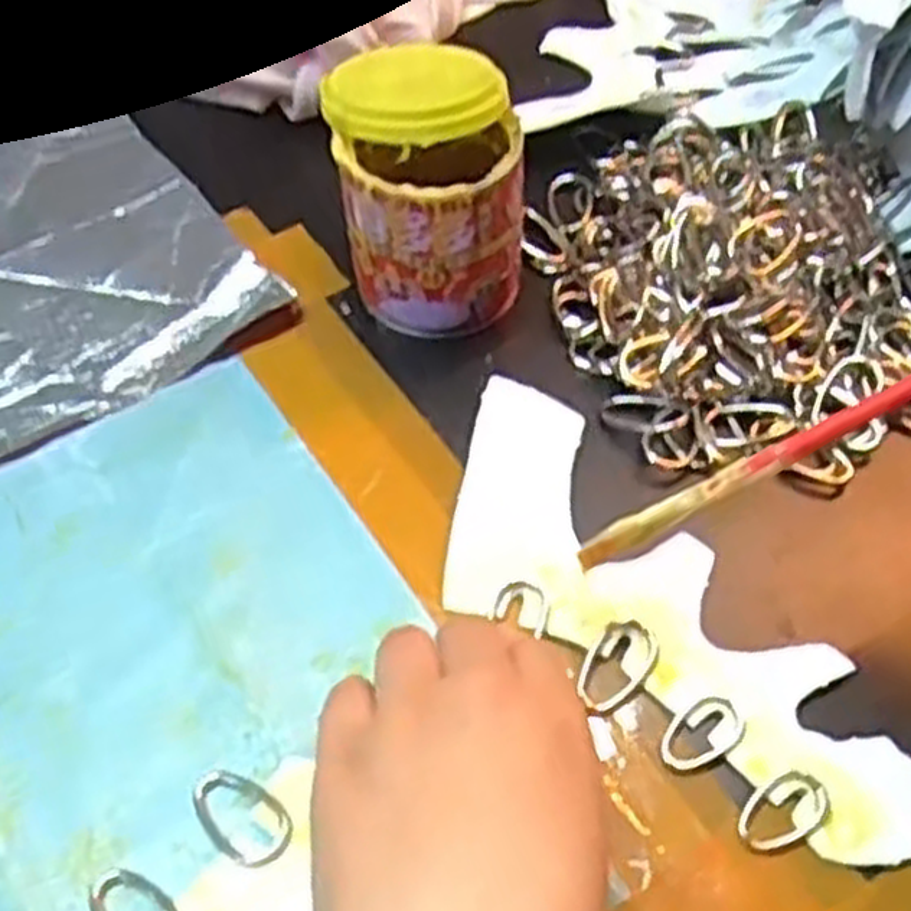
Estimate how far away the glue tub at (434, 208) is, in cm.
40.7
